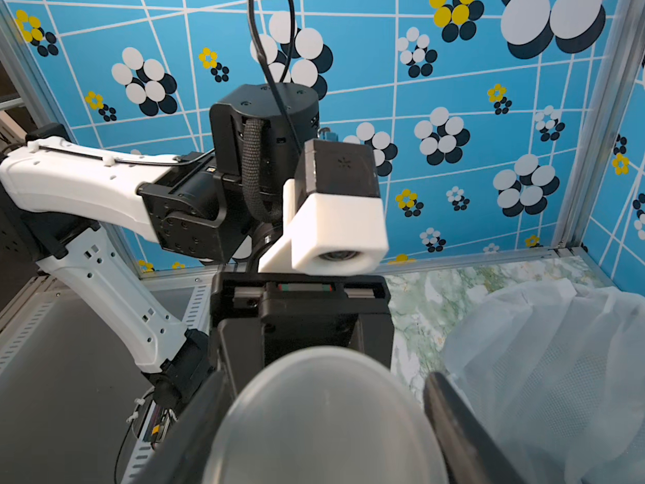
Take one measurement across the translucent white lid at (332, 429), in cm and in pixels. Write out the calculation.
Physical size: about 4.8 cm
Opposite edges: (218, 429), (431, 429)
Apparent size = 431 - 218 = 213 px
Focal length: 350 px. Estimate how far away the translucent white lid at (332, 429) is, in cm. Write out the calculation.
Depth = focal length * physical size / apparent size = 350 * 4.8 / 213 = 7.9 cm
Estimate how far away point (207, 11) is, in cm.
55.0
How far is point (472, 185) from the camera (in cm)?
71.1
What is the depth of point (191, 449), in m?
0.07
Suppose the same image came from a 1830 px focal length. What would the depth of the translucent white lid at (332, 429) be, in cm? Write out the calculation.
Depth = focal length * physical size / apparent size = 1830 * 4.8 / 213 = 41.2 cm
